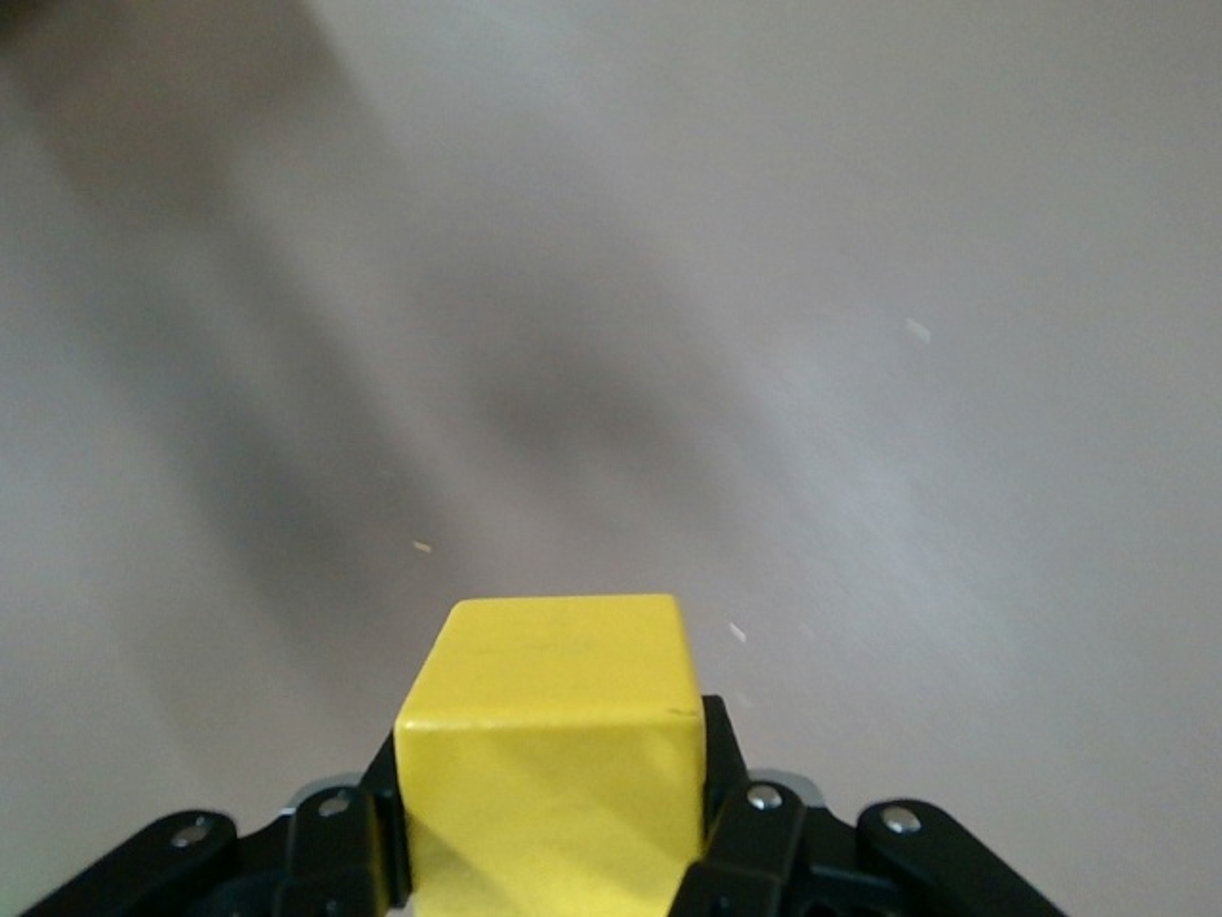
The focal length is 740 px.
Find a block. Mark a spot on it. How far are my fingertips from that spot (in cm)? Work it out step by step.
Where the fingertips would meet: at (567, 730), depth ≈ 16.4 cm
Block: at (548, 730), depth ≈ 11.6 cm
Ahead = object depth - fingertip depth = 11.6 - 16.4 = -4.8 cm
Right of the fingertips ≈ 0.0 cm
Down from the fingertips ≈ -1.8 cm
Distance = sqrt(ahead^2 + right^2 + down^2) = sqrt((-4.8)^2 + 0.0^2 + (-1.8)^2) = 5.1 cm
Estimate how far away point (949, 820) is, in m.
0.11
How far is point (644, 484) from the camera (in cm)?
38.0
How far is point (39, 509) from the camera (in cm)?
43.7
